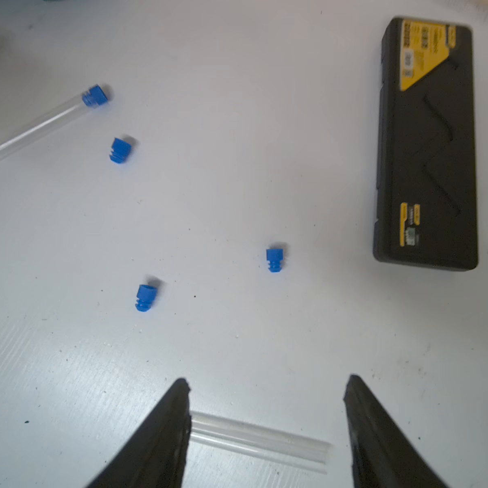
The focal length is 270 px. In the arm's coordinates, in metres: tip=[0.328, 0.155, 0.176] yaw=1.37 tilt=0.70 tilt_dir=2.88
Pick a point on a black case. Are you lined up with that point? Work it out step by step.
Black case: at (427, 116)
Spot straight below the gripper: (253, 340)
Gap right in the image ≈ 0.174 m
Gap up in the image ≈ 0.209 m
Image right, in the arm's axes = (cos(yaw), sin(yaw)) = (cos(1.37), sin(1.37)) = (0.199, 0.980)
Image up, in the arm's axes = (-sin(yaw), cos(yaw)) = (-0.980, 0.199)
Move = gap right × image right + gap up × image up = 0.174 × (0.199, 0.980) + 0.209 × (-0.980, 0.199) = (-0.170, 0.212) m
Goal = tip + move = (0.328, 0.155) + (-0.170, 0.212) = (0.158, 0.367) m
Length of the move = √((-0.170)² + 0.212²) = 0.272 m
Lined up (within 0.02 m)? 0.272 ≥ 0.02, so no
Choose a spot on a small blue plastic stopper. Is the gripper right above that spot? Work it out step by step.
Small blue plastic stopper: at (121, 148)
Spot straight below the gripper: (253, 340)
Gap right in the image ≈ -0.138 m
Gap up in the image ≈ 0.172 m
Image right, in the arm's axes = (cos(yaw), sin(yaw)) = (cos(1.37), sin(1.37)) = (0.199, 0.980)
Image up, in the arm's axes = (-sin(yaw), cos(yaw)) = (-0.980, 0.199)
Move = gap right × image right + gap up × image up = -0.138 × (0.199, 0.980) + 0.172 × (-0.980, 0.199) = (-0.196, -0.101) m
Goal = tip + move = (0.328, 0.155) + (-0.196, -0.101) = (0.132, 0.054) m
Length of the move = √((-0.196)² + (-0.101)²) = 0.220 m
Lined up (within 0.02 m)? 0.220 ≥ 0.02, so no
